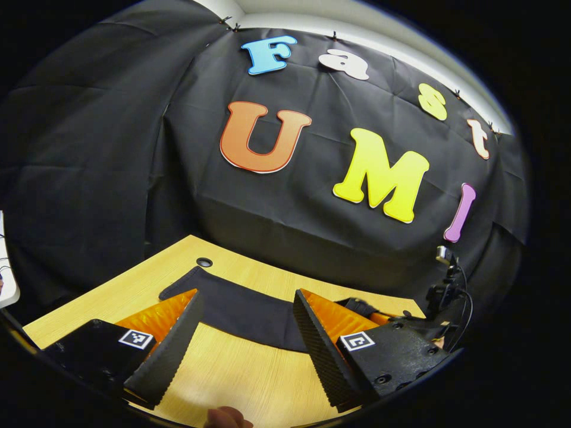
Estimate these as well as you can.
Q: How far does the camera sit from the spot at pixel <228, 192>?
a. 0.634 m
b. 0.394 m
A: a
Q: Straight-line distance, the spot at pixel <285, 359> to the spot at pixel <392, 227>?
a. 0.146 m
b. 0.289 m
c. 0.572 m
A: c
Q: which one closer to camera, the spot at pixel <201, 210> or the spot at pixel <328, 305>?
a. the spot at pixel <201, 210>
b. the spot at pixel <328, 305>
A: b
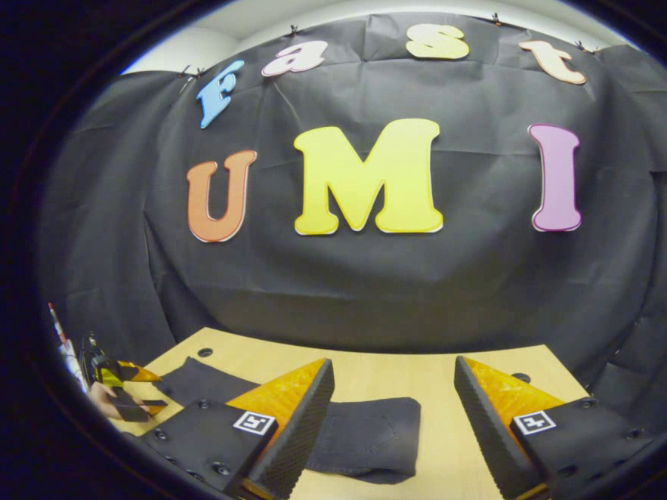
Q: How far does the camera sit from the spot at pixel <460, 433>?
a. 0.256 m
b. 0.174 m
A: a
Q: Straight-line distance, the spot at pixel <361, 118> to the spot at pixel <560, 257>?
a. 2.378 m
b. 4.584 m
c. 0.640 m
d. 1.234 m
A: c
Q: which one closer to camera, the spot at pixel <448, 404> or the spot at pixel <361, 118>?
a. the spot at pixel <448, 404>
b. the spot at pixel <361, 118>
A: a
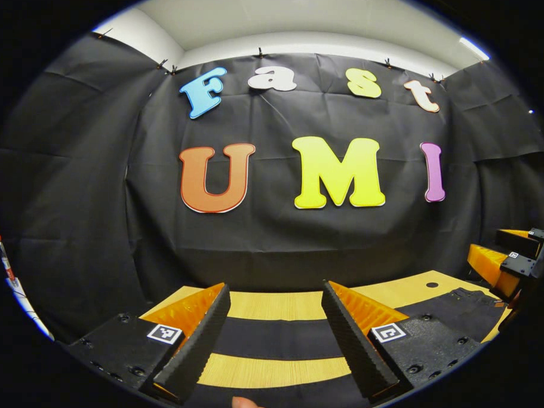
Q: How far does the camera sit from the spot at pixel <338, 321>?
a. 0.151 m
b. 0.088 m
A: b
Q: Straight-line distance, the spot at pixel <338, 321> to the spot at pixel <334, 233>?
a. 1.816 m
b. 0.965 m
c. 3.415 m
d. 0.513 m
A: d
